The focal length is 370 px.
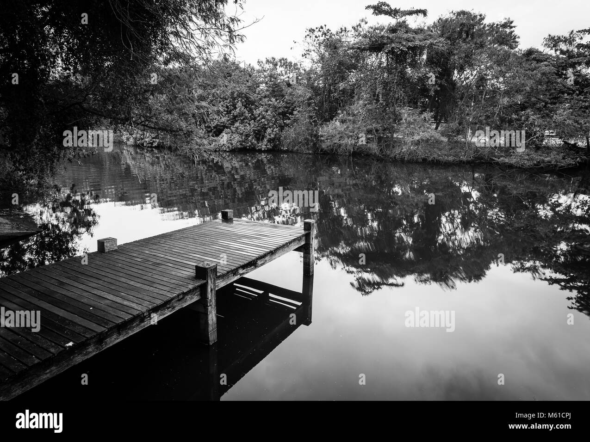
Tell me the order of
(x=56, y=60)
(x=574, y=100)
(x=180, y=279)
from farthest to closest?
(x=574, y=100), (x=56, y=60), (x=180, y=279)

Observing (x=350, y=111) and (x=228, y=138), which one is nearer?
(x=350, y=111)

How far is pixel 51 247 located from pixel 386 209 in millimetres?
10674

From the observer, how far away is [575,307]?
21.8 feet

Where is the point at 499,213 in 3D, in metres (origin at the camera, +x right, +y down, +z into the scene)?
(7.22, -0.25, 13.04)

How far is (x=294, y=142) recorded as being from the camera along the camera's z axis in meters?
31.6

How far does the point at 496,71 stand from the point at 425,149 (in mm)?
5920

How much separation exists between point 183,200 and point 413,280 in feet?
34.2

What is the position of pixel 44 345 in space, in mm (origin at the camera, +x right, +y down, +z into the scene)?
(-2355, 1173, 3464)

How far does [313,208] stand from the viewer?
1393 cm

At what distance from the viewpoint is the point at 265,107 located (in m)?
33.2

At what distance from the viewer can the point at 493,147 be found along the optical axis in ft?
74.3

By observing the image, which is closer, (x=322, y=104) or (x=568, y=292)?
(x=568, y=292)

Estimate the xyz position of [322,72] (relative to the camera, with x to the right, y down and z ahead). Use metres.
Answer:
(2.15, -11.49, 28.65)

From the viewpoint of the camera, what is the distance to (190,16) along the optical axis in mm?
6122

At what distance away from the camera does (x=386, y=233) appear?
36.8ft

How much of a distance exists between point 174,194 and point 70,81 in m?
9.42

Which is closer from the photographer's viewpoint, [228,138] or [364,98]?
[364,98]

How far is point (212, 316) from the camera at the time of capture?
5.19 meters

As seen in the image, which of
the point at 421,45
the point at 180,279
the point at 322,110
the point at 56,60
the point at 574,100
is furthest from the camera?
the point at 322,110

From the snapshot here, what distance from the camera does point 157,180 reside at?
65.7 feet

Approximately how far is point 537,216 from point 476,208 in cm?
195

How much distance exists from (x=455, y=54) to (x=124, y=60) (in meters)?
24.1
